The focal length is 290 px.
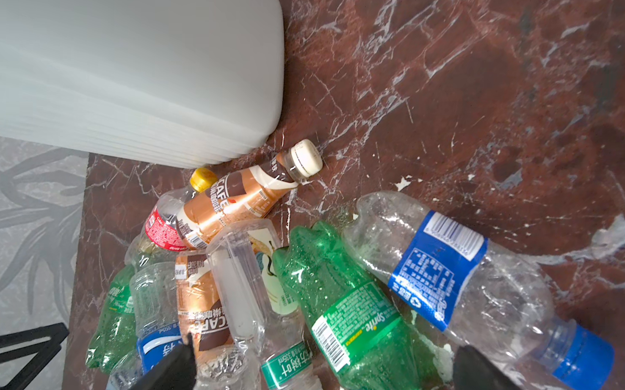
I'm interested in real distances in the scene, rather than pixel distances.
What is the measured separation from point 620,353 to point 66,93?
36.3 cm

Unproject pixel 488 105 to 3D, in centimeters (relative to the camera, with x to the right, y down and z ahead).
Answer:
(13.3, -6.3, 21.2)

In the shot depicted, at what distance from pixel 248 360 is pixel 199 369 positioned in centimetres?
5.2

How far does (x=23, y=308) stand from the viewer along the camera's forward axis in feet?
1.961

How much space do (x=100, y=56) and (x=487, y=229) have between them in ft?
0.906

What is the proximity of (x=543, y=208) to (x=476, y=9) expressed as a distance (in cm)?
15.6

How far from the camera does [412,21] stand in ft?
0.843

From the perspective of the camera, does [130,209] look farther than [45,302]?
No

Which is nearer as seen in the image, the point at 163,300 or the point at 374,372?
the point at 374,372

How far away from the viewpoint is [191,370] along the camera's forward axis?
9.3cm

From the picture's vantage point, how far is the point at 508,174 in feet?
0.652

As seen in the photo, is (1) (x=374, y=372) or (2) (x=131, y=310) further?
(2) (x=131, y=310)

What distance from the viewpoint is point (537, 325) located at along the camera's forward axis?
15.6 cm

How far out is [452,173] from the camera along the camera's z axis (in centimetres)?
22.0

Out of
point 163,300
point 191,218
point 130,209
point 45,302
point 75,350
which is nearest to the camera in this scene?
point 191,218

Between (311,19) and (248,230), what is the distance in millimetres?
235

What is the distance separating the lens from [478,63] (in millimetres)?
220

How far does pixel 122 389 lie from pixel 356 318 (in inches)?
13.05

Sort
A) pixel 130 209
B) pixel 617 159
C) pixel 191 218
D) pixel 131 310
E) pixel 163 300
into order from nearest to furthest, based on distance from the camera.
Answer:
pixel 617 159 → pixel 191 218 → pixel 163 300 → pixel 131 310 → pixel 130 209

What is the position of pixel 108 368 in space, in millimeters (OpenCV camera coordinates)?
(-257, 205, 368)

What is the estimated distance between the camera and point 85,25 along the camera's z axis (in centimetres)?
16.8

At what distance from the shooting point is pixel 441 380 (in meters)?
0.205

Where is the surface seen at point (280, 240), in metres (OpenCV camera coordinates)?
(-0.034, 0.046, 0.309)
